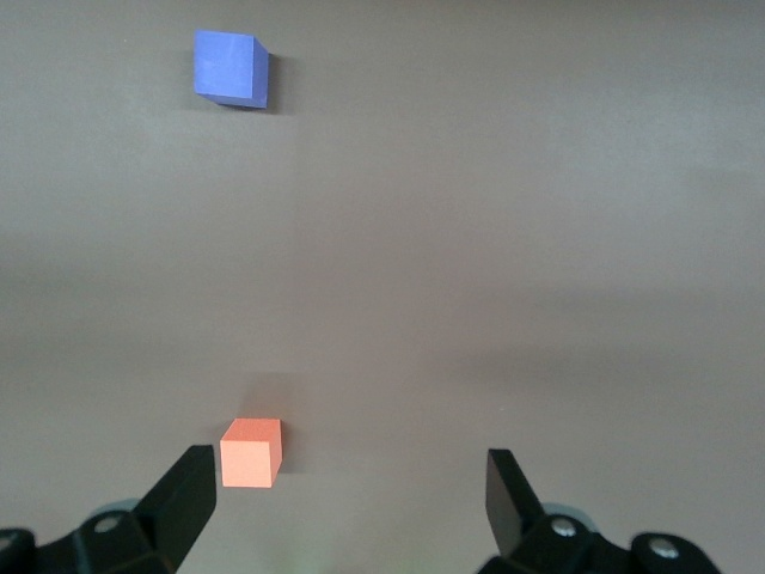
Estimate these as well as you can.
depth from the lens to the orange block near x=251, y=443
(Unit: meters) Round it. 0.56 meters.
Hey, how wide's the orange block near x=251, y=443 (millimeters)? 75 millimeters.
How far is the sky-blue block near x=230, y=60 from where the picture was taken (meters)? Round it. 0.46 meters.
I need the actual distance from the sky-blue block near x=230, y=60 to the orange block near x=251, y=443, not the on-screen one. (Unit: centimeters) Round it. 43 centimeters.
